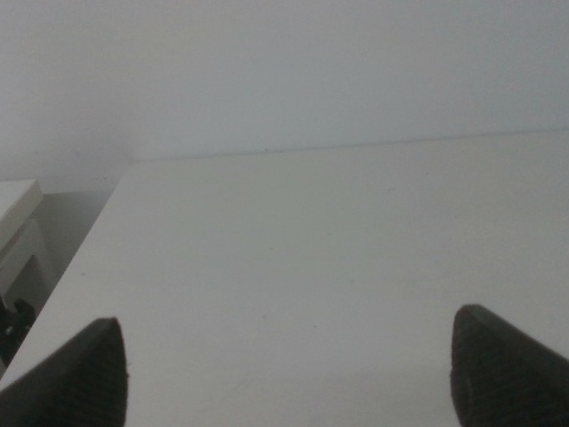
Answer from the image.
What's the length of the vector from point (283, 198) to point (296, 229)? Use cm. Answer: 6.3cm
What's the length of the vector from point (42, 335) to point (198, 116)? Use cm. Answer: 31.0cm
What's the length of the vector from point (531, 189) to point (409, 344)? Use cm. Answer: 24.3cm
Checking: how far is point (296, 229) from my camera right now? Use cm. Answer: 47.7cm
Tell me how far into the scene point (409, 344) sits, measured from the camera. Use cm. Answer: 33.9cm
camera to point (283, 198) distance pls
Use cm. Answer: 53.1cm
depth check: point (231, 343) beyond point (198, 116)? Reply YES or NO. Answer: NO
